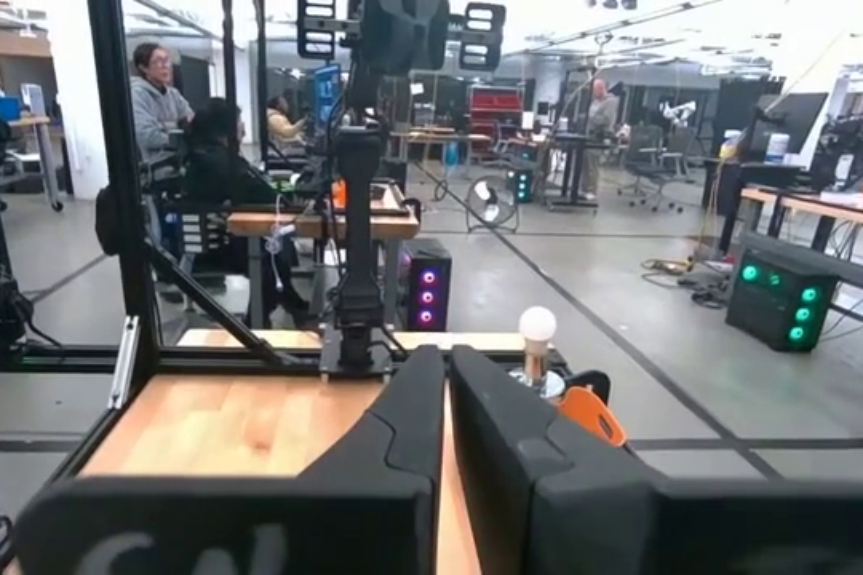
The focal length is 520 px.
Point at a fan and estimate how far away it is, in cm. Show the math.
Pixel: (493, 208)
Edges: (467, 203), (515, 203)
Size in the image = 515 − 467 = 48 px
True size ≈ 53.8 cm
Depth = focal length × true size ÷ size in the image = 520 × 53.8 ÷ 48 = 582.8 cm
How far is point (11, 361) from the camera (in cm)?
87.2
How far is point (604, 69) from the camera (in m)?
5.19
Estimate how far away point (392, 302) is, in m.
2.58
